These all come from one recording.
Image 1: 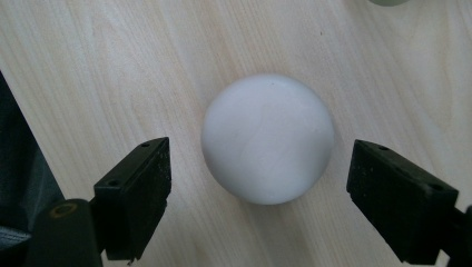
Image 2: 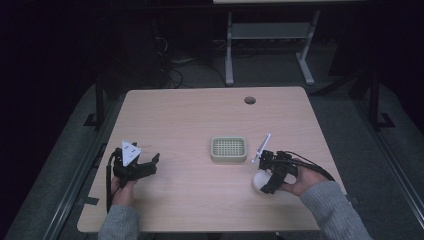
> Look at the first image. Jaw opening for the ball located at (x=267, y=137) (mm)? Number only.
63
